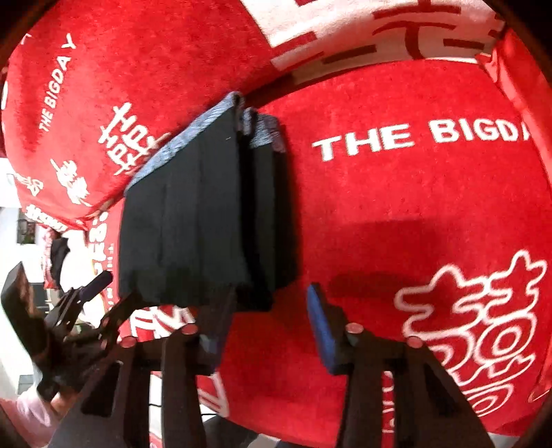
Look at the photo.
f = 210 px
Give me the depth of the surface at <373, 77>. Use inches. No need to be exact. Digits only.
6
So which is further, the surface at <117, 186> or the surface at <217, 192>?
surface at <117, 186>
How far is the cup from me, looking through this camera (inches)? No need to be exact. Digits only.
not visible
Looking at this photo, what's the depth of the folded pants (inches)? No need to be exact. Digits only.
7
